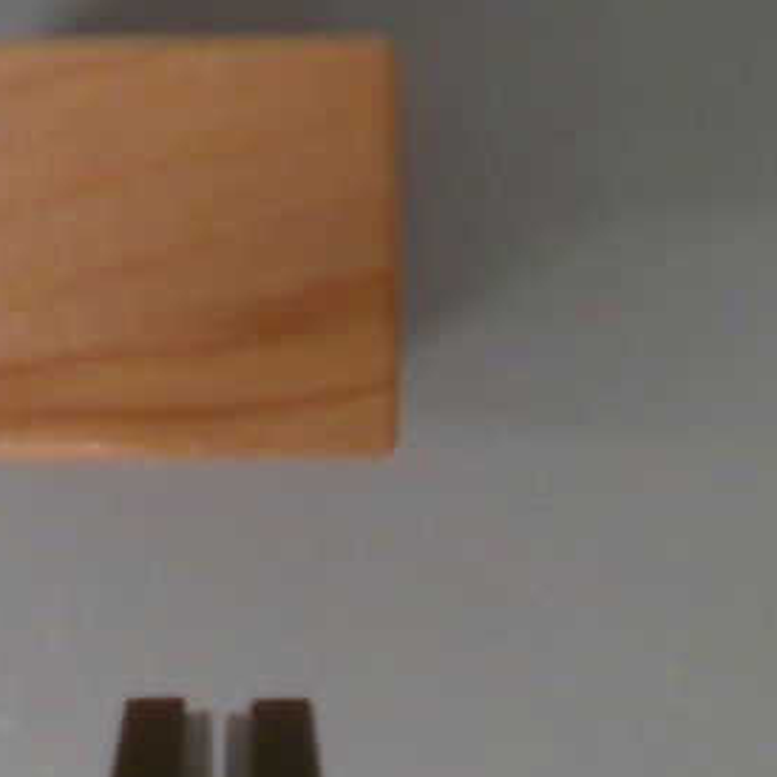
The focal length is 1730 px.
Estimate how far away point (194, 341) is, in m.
0.177
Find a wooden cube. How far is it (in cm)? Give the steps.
Position in the image: (185, 248)
Edges: (184, 38), (184, 455)
Size in the image = 455 - 38 = 417 px
Actual size ~ 4.3 cm
Distance = focal length * actual size / size in the image = 1730 * 4.3 / 417 = 17.8 cm
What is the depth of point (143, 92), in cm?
17.6
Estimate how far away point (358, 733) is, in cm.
22.1
